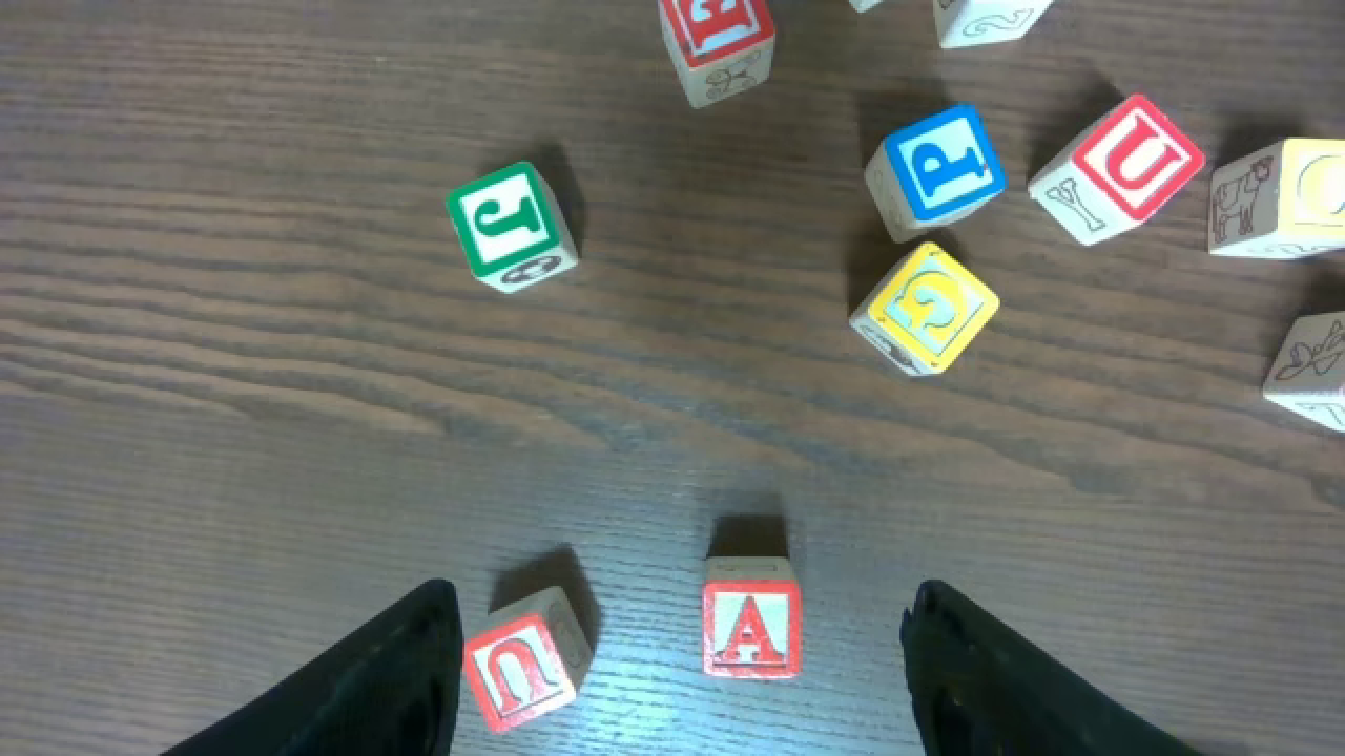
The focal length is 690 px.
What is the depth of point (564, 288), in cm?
24.4
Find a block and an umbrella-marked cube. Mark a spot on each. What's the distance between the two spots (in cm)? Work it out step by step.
Block: at (530, 658), depth ~ 21.1 cm
Umbrella-marked cube: at (1276, 192), depth ~ 20.3 cm
Gap in the image plane ~ 26.7 cm
Depth gap = 21.1 - 20.3 = 0.8 cm
Distance = sqrt(gap in the image plane**2 + depth gap**2) = sqrt(26.7**2 + 0.8**2) = 26.7 cm
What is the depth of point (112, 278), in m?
0.253
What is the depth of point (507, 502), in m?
0.243
